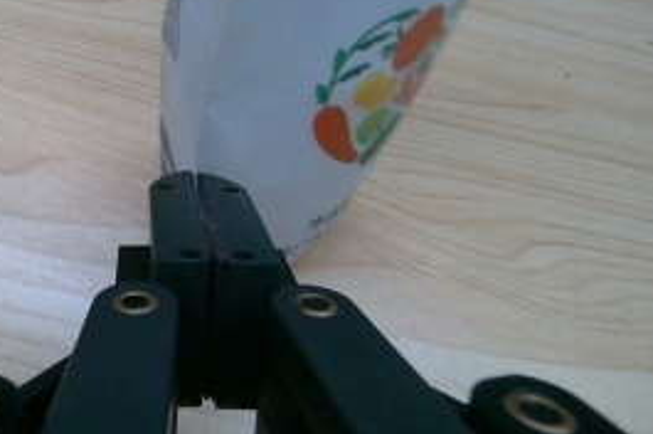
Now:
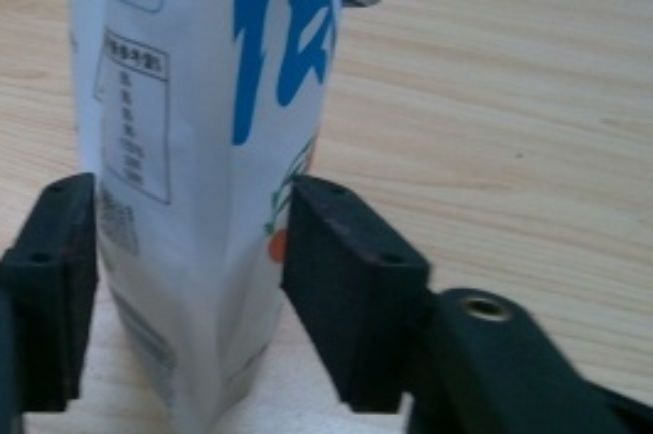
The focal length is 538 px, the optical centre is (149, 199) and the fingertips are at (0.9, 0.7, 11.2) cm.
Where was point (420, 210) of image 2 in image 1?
[474, 130]
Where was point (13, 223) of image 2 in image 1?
[40, 140]
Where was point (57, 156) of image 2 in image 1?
[81, 68]
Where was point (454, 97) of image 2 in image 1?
[496, 14]
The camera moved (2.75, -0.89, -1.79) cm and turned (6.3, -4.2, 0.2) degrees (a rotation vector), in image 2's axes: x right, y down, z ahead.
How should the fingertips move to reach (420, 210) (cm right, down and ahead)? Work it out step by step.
In image 1: (474, 130)
Lens distortion: small
Without the rotation = (474, 130) rotated by (-6.3, 4.2, -0.2) degrees = (527, 186)
Disparity in x = 527 - 420 = 107 px
Pixels from centre = 527 - 149 = 378 px
Depth = (focal length × move right - pixels from centre × move ahead) / disparity = (538 × 2.75 - 378 × (-1.79)) / 107 = (1479.5 - (-676.62)) / 107 = 2156.12 / 107 = 20.2 cm
Right of the camera = (x - centre x) × depth / focal length = (420 - 149) × 20.2 / 538 = 10.2 cm
Down from the camera = (y - centre y) × depth / focal length = (210 - 199) × 20.2 / 538 = 0.4 cm
From the fingertips = (right, down, depth) - fingertips = (10.2, 0.4, 20.2) - (0.9, 0.7, 11.2) = (9.3, -0.3, 9.0) cm
If I closed now, would that point be between the fingertips? no
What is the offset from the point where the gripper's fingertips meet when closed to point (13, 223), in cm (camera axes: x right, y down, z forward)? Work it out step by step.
In image 1: (40, 140)
Lens distortion: small
Without the rotation = (40, 140) rotated by (-6.3, 4.2, -0.2) degrees = (81, 200)
Disparity in x = 81 - 13 = 68 px
Pixels from centre = 81 - 149 = -68 px
Depth = (focal length × move right - pixels from centre × move ahead) / disparity = (538 × 2.75 - (-68) × (-1.79)) / 68 = (1479.5 - 121.72) / 68 = 1357.78 / 68 = 20.0 cm
Right of the camera = (x - centre x) × depth / focal length = (13 - 149) × 20.0 / 538 = -5.1 cm
Down from the camera = (y - centre y) × depth / focal length = (223 - 199) × 20.0 / 538 = 0.9 cm
From the fingertips = (right, down, depth) - fingertips = (-5.1, 0.9, 20.0) - (0.9, 0.7, 11.2) = (-6.0, 0.2, 8.8) cm
If I closed now, would that point be between the fingertips? no
